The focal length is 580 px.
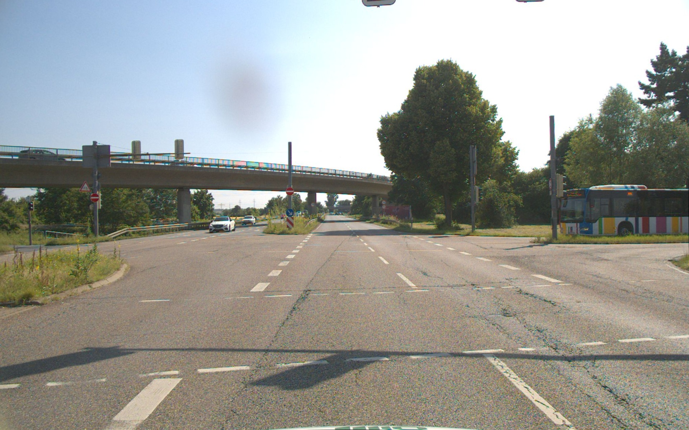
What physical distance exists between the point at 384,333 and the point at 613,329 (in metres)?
3.05

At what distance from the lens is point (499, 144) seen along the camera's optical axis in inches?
2106

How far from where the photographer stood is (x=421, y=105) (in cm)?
5105

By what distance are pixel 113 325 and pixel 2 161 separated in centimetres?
4980

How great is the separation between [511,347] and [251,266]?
37.4 feet

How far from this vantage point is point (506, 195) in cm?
6488

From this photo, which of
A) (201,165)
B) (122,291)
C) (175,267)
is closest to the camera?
(122,291)

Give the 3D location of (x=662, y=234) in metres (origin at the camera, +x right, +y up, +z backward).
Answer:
(16.17, -1.15, -29.99)

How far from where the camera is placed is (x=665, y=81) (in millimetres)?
61655

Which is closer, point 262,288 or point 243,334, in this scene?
point 243,334

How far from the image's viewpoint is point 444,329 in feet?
25.4

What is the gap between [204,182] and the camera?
2852 inches

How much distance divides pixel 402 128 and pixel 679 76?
97.9 ft

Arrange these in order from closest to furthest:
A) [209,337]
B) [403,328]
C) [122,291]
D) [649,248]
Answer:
[209,337], [403,328], [122,291], [649,248]

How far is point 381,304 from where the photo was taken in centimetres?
988

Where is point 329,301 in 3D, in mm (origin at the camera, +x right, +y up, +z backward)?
(-361, -1494, -10099)

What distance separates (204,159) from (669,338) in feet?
212

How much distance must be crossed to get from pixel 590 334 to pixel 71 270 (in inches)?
415

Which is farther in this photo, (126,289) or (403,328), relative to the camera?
(126,289)

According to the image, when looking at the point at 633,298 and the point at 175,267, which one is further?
the point at 175,267

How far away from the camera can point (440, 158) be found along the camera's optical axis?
49170 millimetres

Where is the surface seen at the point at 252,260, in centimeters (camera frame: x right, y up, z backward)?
(-319, -153, -1892)

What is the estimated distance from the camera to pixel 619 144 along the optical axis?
45409mm
